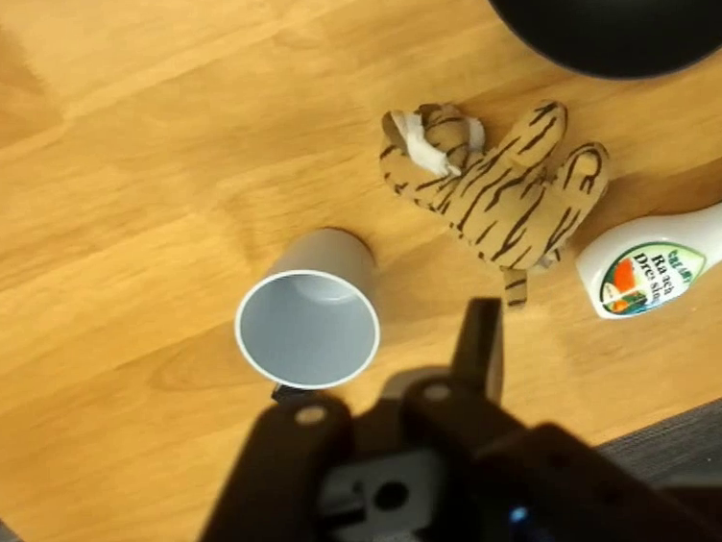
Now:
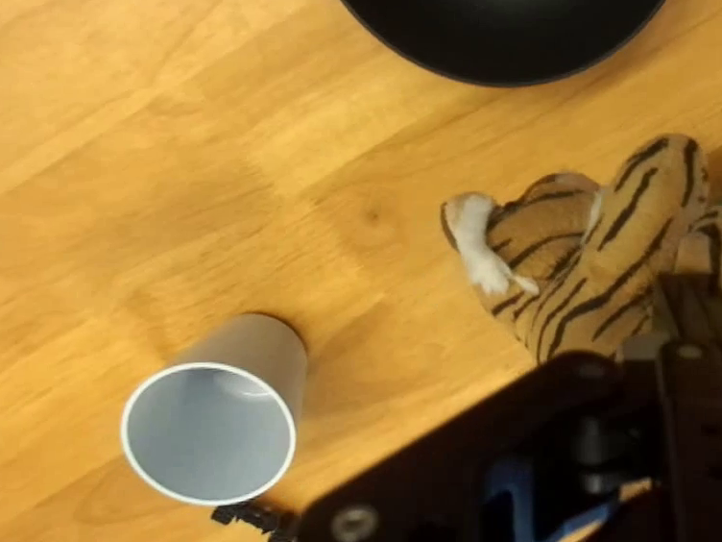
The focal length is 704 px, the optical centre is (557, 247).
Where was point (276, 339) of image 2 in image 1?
[357, 255]
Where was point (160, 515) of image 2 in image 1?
[221, 389]
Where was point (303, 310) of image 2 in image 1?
[377, 232]
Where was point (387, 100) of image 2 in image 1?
[481, 63]
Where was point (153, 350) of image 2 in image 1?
[241, 248]
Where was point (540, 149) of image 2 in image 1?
[603, 124]
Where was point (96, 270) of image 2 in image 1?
[203, 173]
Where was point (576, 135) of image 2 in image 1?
[636, 117]
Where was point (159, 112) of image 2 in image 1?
[283, 44]
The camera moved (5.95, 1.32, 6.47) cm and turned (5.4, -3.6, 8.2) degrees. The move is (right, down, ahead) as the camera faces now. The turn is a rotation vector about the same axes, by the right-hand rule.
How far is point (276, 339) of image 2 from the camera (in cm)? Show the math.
Same point in image 1: (357, 255)
Lens distortion: small
With the camera's turn undone = (357, 255) rotated by (-5.4, 3.6, -8.2) degrees = (410, 346)
Disparity in x = 410 - 276 = 134 px
Pixels from centre = 410 - 557 = -147 px
Depth = (focal length * move right - pixels from centre * move ahead) / disparity = (704 * 5.95 - (-147) * 6.47) / 134 = (4188.8 - (-951.09)) / 134 = 5139.89 / 134 = 38.4 cm
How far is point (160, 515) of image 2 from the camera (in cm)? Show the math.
Same point in image 1: (221, 389)
Lens distortion: small
With the camera's turn undone = (221, 389) rotated by (-5.4, 3.6, -8.2) degrees = (294, 498)
Disparity in x = 294 - 160 = 134 px
Pixels from centre = 294 - 557 = -263 px
Depth = (focal length * move right - pixels from centre * move ahead) / disparity = (704 * 5.95 - (-263) * 6.47) / 134 = (4188.8 - (-1701.61)) / 134 = 5890.41 / 134 = 44.0 cm
